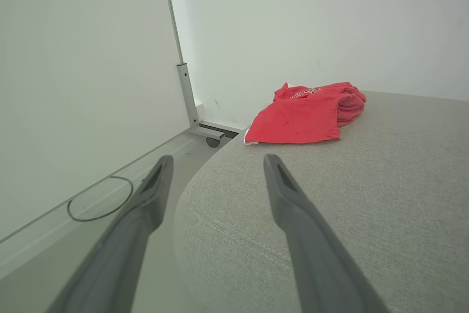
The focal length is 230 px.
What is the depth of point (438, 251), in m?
0.206
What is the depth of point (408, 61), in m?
0.578
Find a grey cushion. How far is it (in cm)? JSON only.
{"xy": [406, 184], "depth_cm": 26.2}
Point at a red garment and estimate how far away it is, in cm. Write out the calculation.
Location: (301, 120)
Edges: (259, 113), (361, 112)
Size in pixels = sqrt((361 - 259)**2 + (113 - 112)**2) = 102 px
Actual size ~ 17.5 cm
Distance = focal length * actual size / size in pixels = 230 * 17.5 / 102 = 39.5 cm
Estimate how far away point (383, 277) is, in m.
0.206
